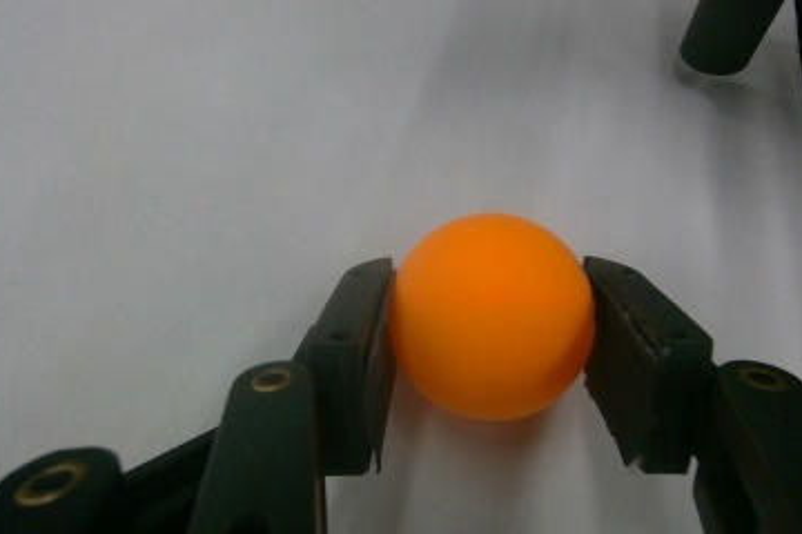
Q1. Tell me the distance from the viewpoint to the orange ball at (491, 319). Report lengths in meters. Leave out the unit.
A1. 0.074

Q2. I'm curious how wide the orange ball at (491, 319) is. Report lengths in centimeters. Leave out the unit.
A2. 3.5

